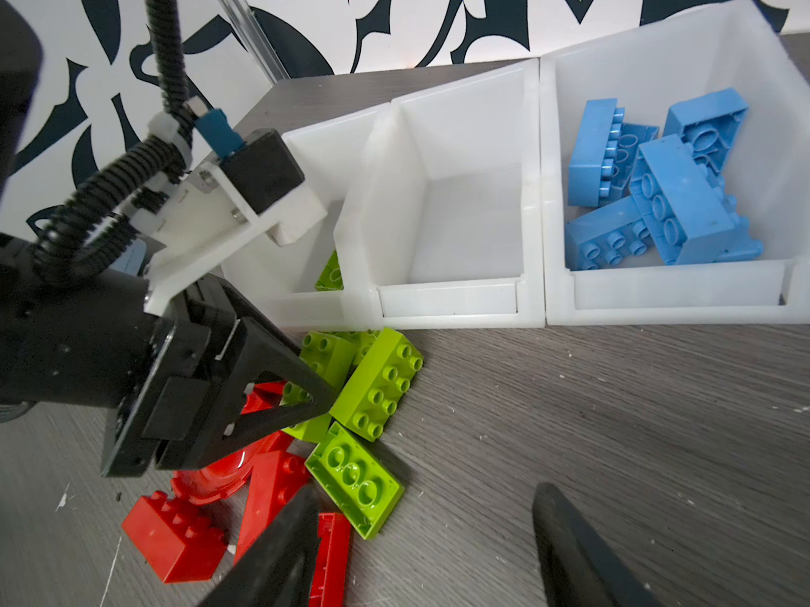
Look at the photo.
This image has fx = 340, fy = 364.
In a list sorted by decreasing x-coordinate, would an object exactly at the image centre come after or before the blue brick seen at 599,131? after
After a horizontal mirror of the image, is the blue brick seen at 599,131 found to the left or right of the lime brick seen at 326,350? left
